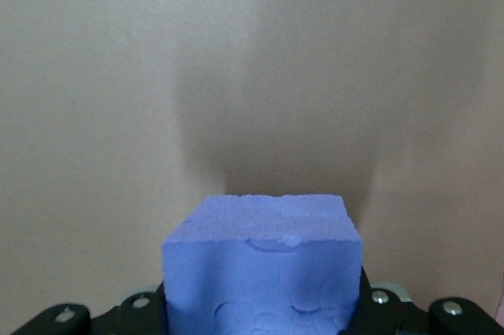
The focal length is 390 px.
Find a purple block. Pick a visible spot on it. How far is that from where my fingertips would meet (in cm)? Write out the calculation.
Where the fingertips would meet: at (271, 258), depth ≈ 16.4 cm
Purple block: at (261, 270), depth ≈ 10.6 cm
Ahead = object depth - fingertip depth = 10.6 - 16.4 = -5.8 cm
Right of the fingertips ≈ 0.1 cm
Down from the fingertips ≈ -1.8 cm
Distance = √(ahead² + right² + down²) = √((-5.8)² + 0.1² + (-1.8)²) = 6.1 cm
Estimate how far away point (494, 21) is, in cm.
18.8
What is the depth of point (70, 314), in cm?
10.5
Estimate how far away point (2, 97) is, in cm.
17.6
